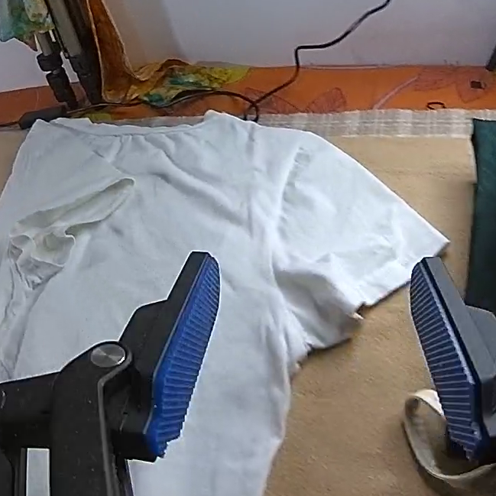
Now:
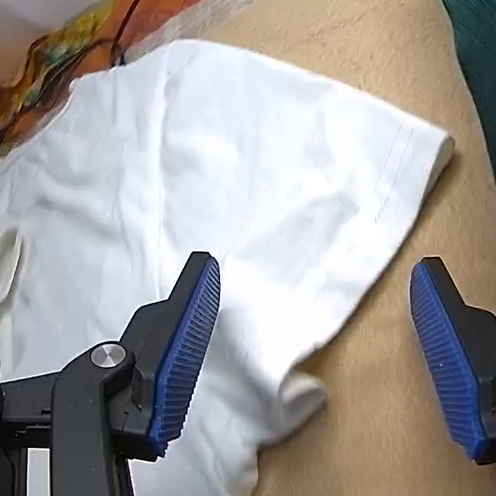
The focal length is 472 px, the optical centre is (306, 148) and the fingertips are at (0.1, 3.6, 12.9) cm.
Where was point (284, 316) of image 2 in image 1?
[349, 289]
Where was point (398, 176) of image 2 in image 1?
[418, 251]
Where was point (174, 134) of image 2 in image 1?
[300, 184]
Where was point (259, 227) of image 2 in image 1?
[345, 248]
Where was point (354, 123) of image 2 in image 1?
[405, 221]
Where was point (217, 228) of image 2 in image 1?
[314, 242]
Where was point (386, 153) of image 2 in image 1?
[416, 239]
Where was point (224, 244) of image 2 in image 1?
[319, 250]
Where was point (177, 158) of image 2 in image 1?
[298, 197]
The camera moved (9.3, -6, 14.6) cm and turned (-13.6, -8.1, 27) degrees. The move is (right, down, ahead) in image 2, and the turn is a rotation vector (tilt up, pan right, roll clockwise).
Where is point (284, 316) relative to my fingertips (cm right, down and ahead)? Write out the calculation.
In image 1: (349, 289)
Lens distortion: small
With the camera's turn undone = (349, 289) rotated by (13.6, 8.1, -27) degrees = (447, 129)
Parallax in y = 129 - 316 = -187 px
Pixels from centre = 129 - 148 = -19 px
Depth = (focal length × move down - pixels from centre × move ahead) / parallax = (472 × (-6) - (-19) × 14.6) / (-187) = (-2832 - (-277.4)) / (-187) = -2554.6 / (-187) = 13.7 cm
Right of the camera ≈ -0.7 cm
Down from the camera ≈ 5.1 cm
From the fingertips = (right, down, depth) - fingertips = (-0.7, 5.1, 13.7) - (0.1, 3.6, 12.9) = (-0.8, 1.5, 0.8) cm
Is that point where the fingertips would close? maybe
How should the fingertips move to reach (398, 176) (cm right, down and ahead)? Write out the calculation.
In image 1: (418, 251)
Lens distortion: small
With the camera's turn undone = (418, 251) rotated by (13.6, 8.1, -27) degrees = (498, 63)
Parallax in y = 63 - 176 = -113 px
Pixels from centre = 63 - 148 = -85 px
Depth = (focal length × move down - pixels from centre × move ahead) / parallax = (472 × (-6) - (-85) × 14.6) / (-113) = (-2832 - (-1241)) / (-113) = -1591 / (-113) = 14.1 cm
Right of the camera = (x - centre x) × depth / focal length = (398 - 306) × 14.1 / 472 = 2.7 cm
Down from the camera = (y - centre y) × depth / focal length = (176 - 148) × 14.1 / 472 = 0.8 cm
From the fingertips = (right, down, depth) - fingertips = (2.7, 0.8, 14.1) - (0.1, 3.6, 12.9) = (2.6, -2.8, 1.2) cm
Is that point where the fingertips would close? no
